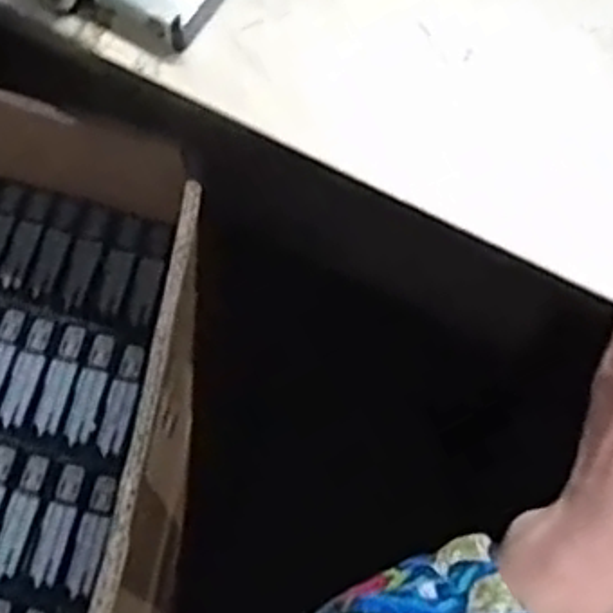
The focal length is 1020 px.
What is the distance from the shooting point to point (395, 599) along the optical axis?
1.147 feet

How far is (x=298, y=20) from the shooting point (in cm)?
47.4

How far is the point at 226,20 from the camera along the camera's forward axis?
1.531ft

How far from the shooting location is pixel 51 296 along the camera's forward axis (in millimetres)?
603

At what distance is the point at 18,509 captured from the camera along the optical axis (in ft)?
1.869

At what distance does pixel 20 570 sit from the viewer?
0.564 m

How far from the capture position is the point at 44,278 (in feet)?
1.990

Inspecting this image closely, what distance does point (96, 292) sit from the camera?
1.979ft

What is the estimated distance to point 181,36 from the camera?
45.9 cm
